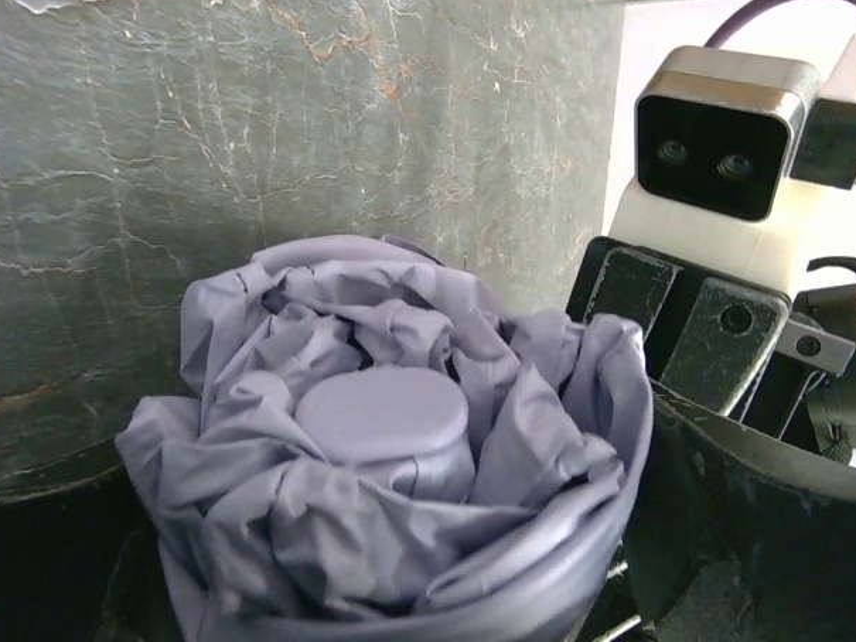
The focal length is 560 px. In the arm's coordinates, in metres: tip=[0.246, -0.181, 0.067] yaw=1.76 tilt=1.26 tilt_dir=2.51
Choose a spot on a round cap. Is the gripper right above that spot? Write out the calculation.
Round cap: at (384, 413)
Where the gripper would land: (261, 355)
Gap right in the picture ≈ -0.059 m (as if seen from straight overhead; perspective puts the point's pixel right of the landing spot)
Gap up in the picture ≈ 0.012 m (as if seen from straight overhead; perspective puts the point's pixel below the landing spot)
Picture right, in the arm's axes = (cos(yaw), sin(yaw)) = (cos(1.76), sin(1.76)) = (-0.188, 0.982)
Picture up, in the arm's axes = (-sin(yaw), cos(yaw)) = (-0.982, -0.188)
Move = gap right · picture right + gap up · picture up = -0.059 · (-0.188, 0.982) + 0.012 · (-0.982, -0.188) = (-0.001, -0.060) m
New position = tip + move = (0.246, -0.181) + (-0.001, -0.060) = (0.245, -0.241) m
Distance to move = √((-0.001)² + (-0.060)²) = 0.060 m
Lined up (within 0.02 m)? 0.060 ≥ 0.02, so no
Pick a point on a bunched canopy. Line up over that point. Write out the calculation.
Bunched canopy: at (408, 529)
Where the gripper would land: (261, 355)
Gap right in the picture ≈ -0.072 m (as if seen from straight overhead; perspective puts the point's pixel right of the landing spot)
Gap up in the picture ≈ 0.003 m
Picture right, in the arm's axes = (cos(yaw), sin(yaw)) = (cos(1.76), sin(1.76)) = (-0.188, 0.982)
Picture up, in the arm's axes = (-sin(yaw), cos(yaw)) = (-0.982, -0.188)
Move = gap right · picture right + gap up · picture up = -0.072 · (-0.188, 0.982) + 0.003 · (-0.982, -0.188) = (0.011, -0.071) m
New position = tip + move = (0.246, -0.181) + (0.011, -0.071) = (0.257, -0.252) m
Distance to move = √(0.011² + (-0.071)²) = 0.072 m
Lined up already (within 0.02 m)? 0.072 ≥ 0.02, so no
